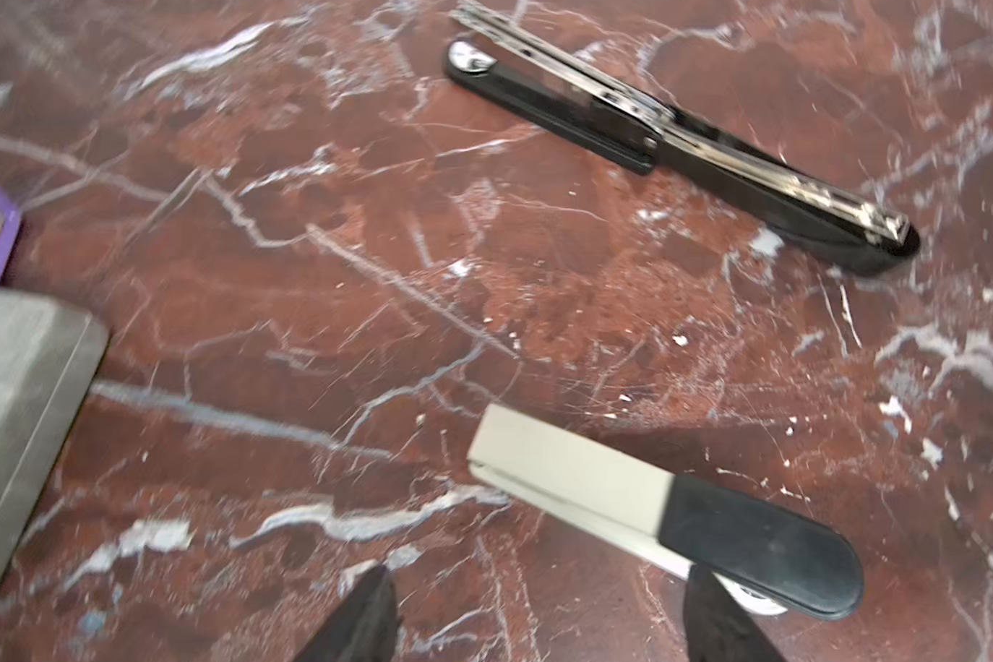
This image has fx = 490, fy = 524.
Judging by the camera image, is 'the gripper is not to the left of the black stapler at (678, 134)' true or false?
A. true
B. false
B. false
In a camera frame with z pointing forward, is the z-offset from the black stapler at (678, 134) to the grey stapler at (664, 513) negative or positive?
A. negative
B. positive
A. negative
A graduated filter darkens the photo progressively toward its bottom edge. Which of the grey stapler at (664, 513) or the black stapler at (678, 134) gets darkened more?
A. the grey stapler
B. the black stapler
A. the grey stapler
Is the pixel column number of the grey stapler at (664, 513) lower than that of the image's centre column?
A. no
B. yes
A. no
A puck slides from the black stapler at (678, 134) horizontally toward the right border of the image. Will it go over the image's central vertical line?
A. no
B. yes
A. no
